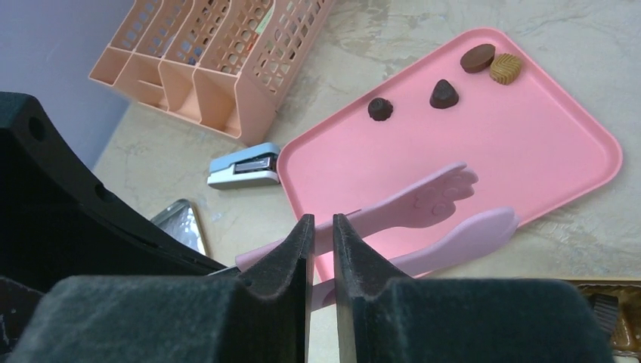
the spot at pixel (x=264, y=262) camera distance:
0.090 m.
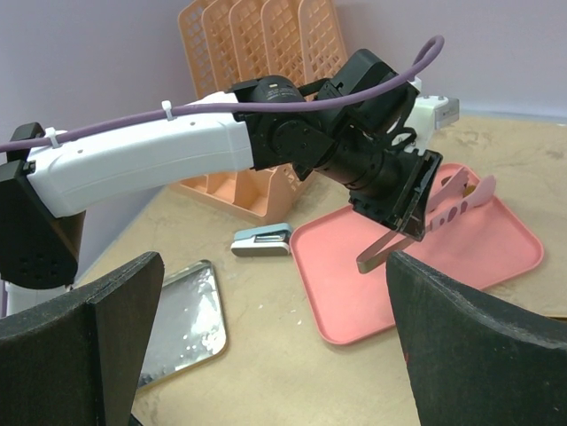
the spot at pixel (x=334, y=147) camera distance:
0.357 m.
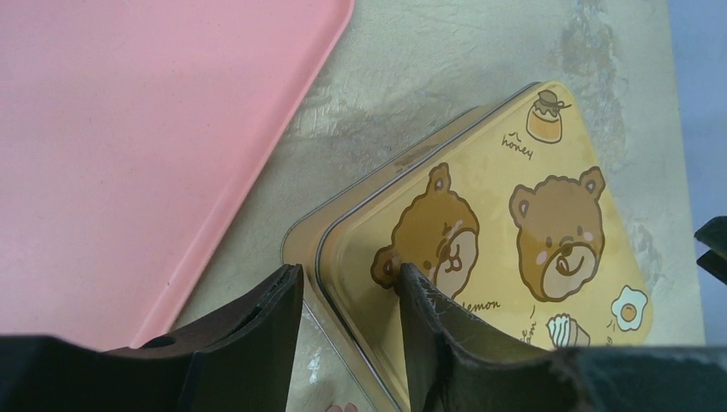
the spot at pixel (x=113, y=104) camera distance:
0.159 m.
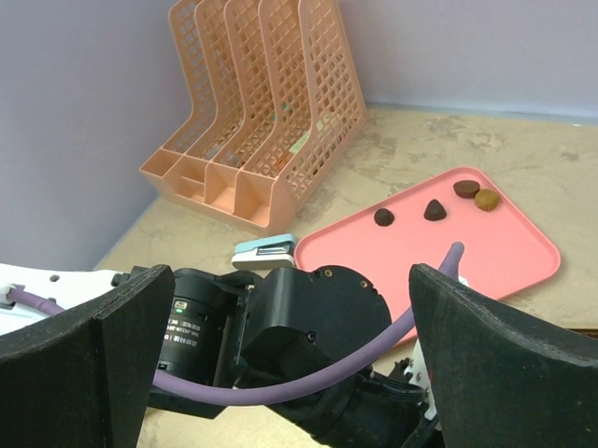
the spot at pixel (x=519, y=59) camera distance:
0.616 m.
